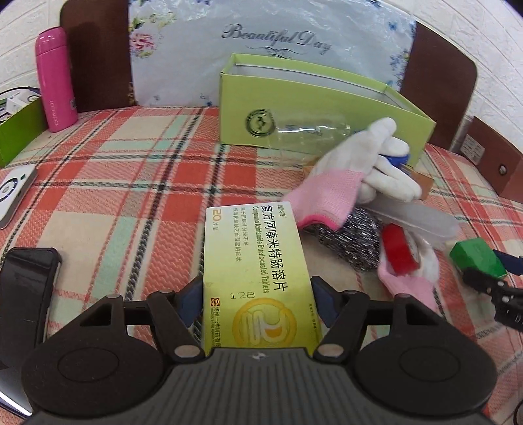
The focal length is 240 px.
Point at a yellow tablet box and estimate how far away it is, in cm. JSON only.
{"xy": [254, 261], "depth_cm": 13.6}
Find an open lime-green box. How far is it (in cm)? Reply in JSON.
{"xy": [327, 108], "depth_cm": 24.0}
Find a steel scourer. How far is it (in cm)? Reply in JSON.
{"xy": [353, 241], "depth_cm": 16.9}
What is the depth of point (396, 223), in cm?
16.4
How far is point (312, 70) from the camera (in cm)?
33.5
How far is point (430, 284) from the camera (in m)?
0.172
